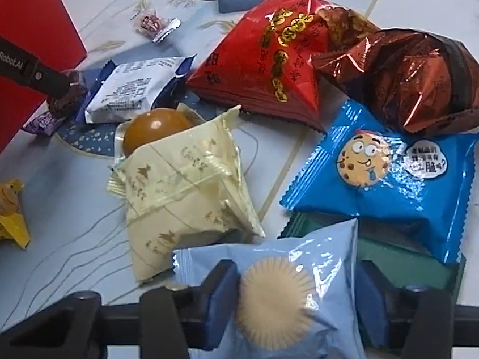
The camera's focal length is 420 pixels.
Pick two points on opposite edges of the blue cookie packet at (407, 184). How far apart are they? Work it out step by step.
Real size ≈ 8.1 cm
Edge pixels: (306, 159), (469, 200)
Apparent size = √((469 - 306)² + (200 - 159)²) = 168 px
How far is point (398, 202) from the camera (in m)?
0.177
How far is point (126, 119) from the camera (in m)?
0.270
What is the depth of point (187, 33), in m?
0.339
